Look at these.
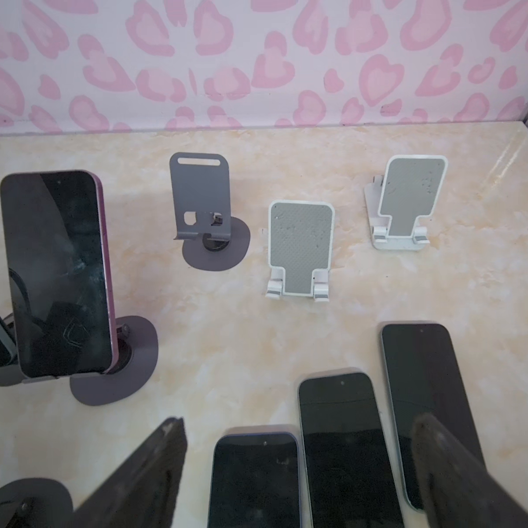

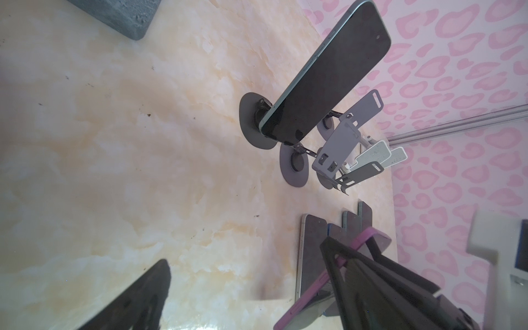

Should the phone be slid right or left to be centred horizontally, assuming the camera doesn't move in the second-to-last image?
Left
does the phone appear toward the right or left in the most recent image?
Right
